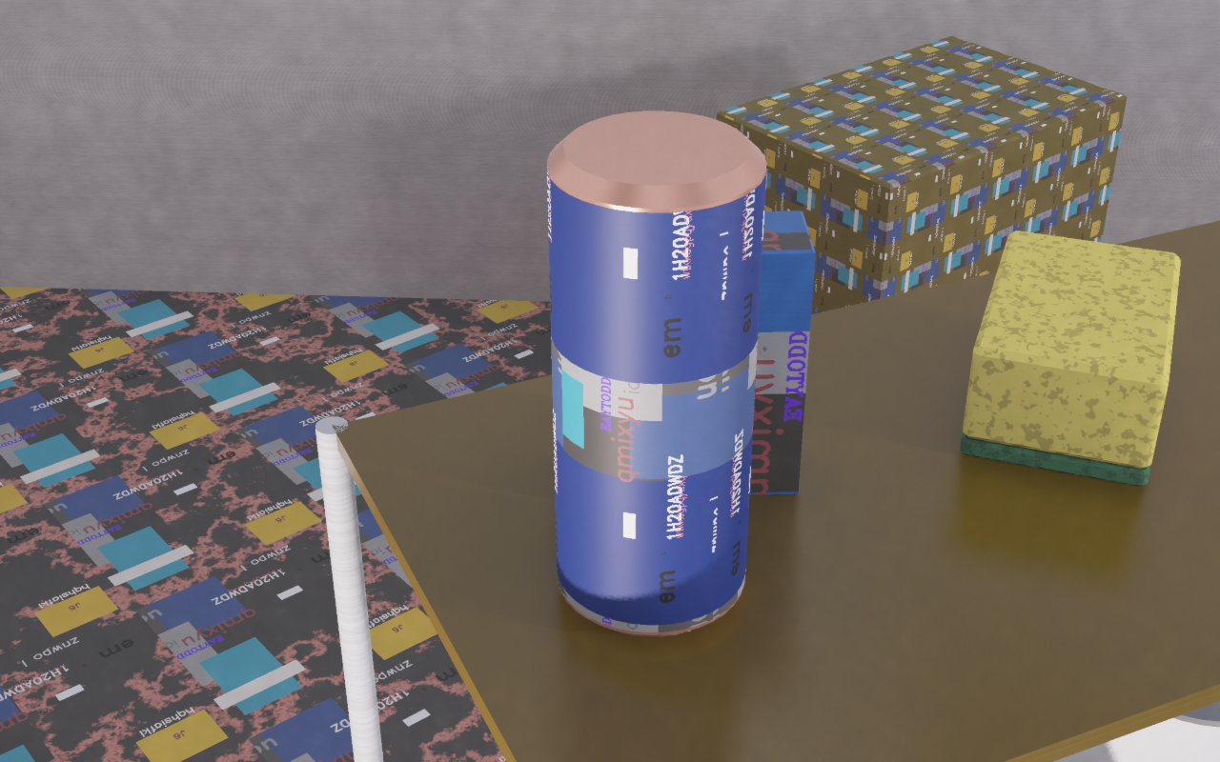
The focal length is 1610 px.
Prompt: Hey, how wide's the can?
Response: 5.1cm

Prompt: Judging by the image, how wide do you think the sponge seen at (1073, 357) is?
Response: 5.7cm

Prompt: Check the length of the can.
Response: 13.9cm

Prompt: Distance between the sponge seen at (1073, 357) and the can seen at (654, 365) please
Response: 16.3cm

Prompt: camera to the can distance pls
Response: 38.7cm

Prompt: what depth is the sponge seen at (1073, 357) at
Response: 48.6cm

